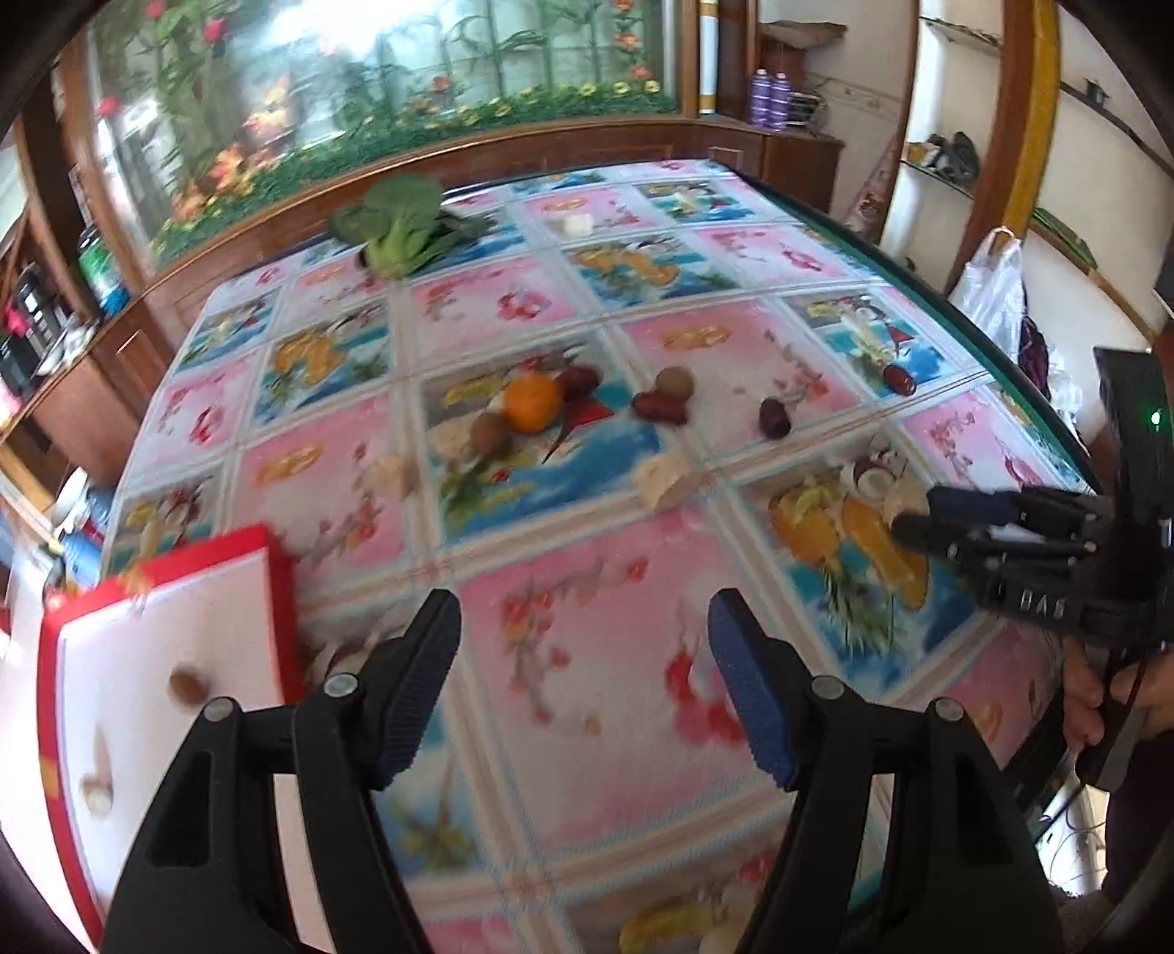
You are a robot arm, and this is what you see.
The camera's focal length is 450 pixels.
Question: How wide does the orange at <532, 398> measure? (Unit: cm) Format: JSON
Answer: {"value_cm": 3.0}

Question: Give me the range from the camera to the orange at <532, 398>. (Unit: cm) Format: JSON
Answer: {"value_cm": 23.2}

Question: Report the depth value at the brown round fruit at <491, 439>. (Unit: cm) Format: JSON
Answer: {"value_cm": 22.8}

